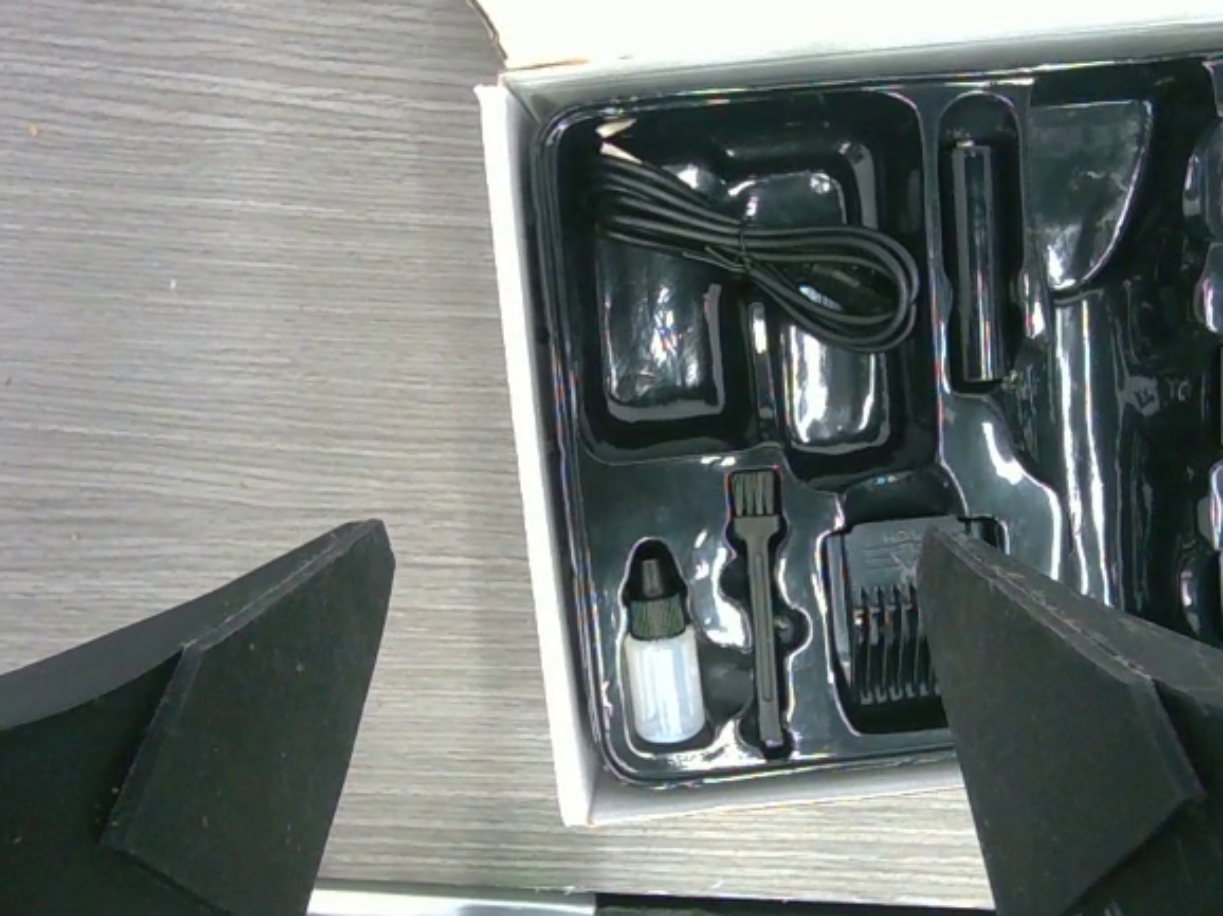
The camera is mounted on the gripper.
- Please estimate the real-world length of the tiny bottle, taking its longest visible dimension. I need it in centimeters.
- 5.6 cm
- What's the tiny bottle's width (centimeters)?
- 2.0 cm
- How much distance separates the camera from the tiny bottle (centimeters)?
- 25.9 cm
